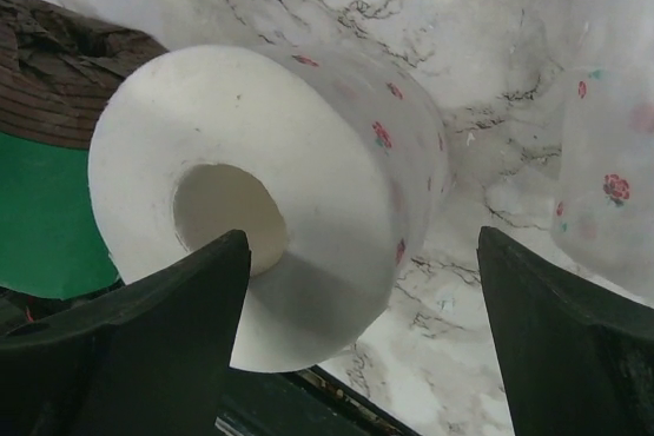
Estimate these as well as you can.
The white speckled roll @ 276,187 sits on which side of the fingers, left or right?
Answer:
left
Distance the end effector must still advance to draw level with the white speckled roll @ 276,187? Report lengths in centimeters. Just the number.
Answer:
0.6
